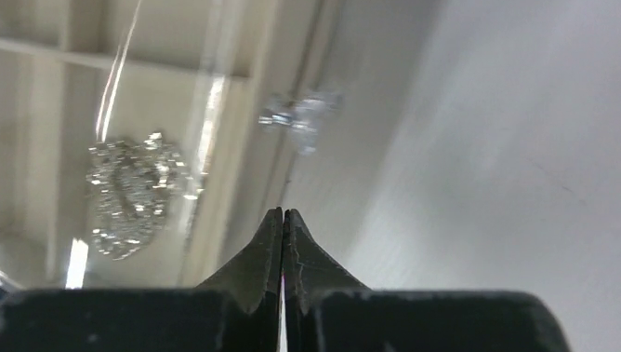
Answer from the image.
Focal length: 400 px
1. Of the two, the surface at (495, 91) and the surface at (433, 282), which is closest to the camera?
The surface at (495, 91).
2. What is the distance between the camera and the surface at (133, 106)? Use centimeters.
24.5cm.
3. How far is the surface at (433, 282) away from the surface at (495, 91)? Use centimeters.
10.3cm.
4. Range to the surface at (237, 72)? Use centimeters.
21.6cm.
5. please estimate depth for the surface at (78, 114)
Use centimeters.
25.8cm.
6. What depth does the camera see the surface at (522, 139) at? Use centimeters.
19.1cm.
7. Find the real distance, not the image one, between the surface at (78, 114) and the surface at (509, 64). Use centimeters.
25.5cm.
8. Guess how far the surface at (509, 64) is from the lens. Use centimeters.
18.4cm.
